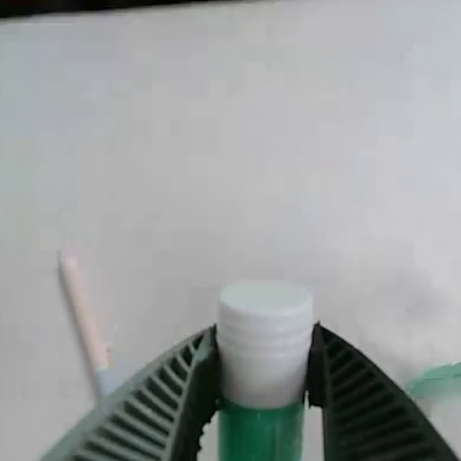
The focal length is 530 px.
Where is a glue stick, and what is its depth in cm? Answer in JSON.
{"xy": [266, 318], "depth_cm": 11.5}
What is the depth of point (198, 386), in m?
0.113
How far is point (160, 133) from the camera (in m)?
0.384
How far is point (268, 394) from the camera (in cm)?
12.0
